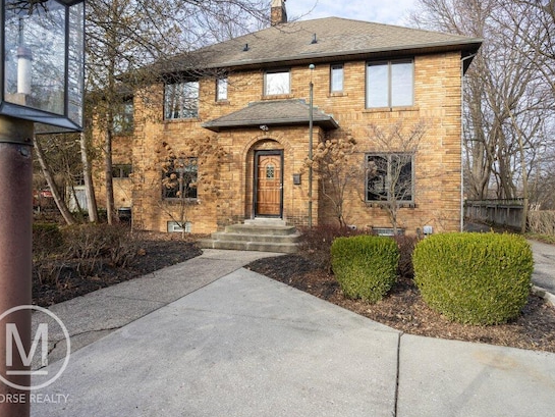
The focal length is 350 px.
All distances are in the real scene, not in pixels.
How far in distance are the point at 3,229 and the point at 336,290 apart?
456 centimetres

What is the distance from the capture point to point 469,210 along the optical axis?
1133 inches

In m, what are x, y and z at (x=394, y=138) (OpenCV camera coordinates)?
(3.66, -2.20, 10.73)

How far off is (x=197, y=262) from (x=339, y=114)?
711 cm

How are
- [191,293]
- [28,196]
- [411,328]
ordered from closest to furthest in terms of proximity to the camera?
[28,196] < [411,328] < [191,293]

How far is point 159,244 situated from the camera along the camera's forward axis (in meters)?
9.74

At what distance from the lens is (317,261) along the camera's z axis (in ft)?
21.0

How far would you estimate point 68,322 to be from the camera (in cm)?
398

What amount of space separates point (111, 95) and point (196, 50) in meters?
3.29

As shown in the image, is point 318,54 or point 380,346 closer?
point 380,346

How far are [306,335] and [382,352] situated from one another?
2.64 ft

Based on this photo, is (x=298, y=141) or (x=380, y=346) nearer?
(x=380, y=346)

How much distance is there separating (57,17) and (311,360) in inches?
120

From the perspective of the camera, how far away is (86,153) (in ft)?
37.3

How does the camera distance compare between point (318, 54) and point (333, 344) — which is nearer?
point (333, 344)

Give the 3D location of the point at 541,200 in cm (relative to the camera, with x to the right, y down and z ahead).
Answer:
(2154, -67, 2785)

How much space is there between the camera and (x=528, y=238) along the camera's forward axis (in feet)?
45.1

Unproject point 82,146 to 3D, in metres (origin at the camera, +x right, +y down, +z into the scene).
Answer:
(-6.24, -2.00, 11.23)

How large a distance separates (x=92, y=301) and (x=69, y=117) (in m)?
3.76

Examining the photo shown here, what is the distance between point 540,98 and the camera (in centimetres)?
1821

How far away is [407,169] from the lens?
11143mm

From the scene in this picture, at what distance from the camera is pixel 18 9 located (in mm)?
1524

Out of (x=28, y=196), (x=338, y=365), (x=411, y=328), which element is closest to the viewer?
(x=28, y=196)
